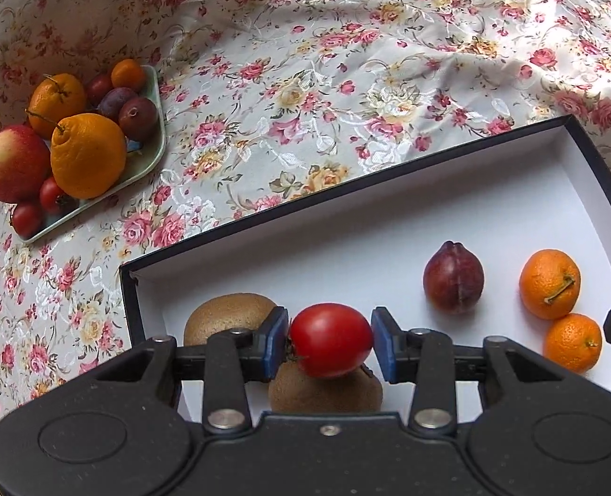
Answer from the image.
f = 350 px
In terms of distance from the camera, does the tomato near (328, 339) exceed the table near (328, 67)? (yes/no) no
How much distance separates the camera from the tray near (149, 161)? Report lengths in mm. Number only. 261
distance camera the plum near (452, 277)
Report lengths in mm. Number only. 173
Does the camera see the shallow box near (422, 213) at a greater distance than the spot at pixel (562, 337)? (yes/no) yes
